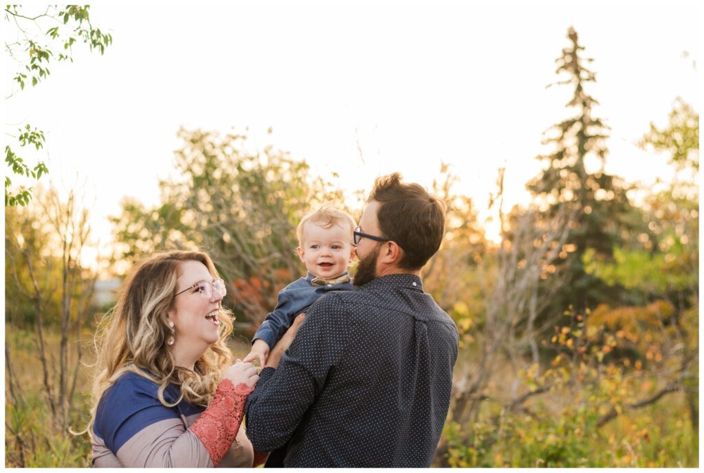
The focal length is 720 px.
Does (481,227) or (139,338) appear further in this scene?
(481,227)

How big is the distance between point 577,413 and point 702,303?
214 cm

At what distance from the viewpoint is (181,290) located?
7.18ft

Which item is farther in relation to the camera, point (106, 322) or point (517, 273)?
point (517, 273)

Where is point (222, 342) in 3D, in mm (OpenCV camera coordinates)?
(-454, 372, 2525)

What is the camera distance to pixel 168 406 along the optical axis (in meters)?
2.01

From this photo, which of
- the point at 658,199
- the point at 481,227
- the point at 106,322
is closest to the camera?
the point at 106,322

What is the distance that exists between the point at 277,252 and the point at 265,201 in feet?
1.81

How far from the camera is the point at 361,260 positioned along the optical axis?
80.7 inches

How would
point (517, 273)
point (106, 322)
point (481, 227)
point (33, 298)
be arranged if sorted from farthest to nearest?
point (517, 273)
point (481, 227)
point (33, 298)
point (106, 322)

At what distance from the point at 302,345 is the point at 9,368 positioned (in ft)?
11.1

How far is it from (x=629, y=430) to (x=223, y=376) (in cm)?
571

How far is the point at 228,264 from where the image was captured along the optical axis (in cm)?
635

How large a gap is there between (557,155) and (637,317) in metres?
4.73

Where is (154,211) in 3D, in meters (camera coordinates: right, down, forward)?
(-2.08, -0.26, 7.58)

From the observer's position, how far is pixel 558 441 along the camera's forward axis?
5418 millimetres

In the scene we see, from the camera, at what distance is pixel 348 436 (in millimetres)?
1901

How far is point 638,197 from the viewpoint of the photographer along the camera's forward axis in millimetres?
15641

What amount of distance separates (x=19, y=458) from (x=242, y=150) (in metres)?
3.16

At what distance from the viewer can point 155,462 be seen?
6.23 ft

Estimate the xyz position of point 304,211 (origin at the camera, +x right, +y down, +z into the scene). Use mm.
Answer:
(-345, -184, 5289)

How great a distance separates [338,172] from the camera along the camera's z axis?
16.1ft

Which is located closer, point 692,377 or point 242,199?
point 242,199
